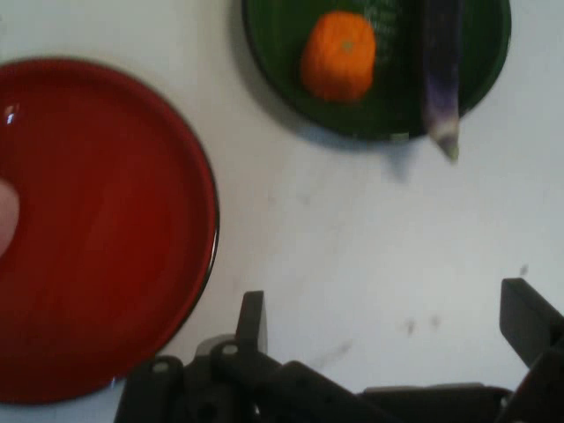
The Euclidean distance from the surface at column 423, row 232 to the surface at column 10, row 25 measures 37.7 cm.
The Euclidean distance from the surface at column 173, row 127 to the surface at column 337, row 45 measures 14.0 cm.
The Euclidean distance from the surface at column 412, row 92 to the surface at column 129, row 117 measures 23.2 cm.
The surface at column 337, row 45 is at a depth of 41.0 cm.
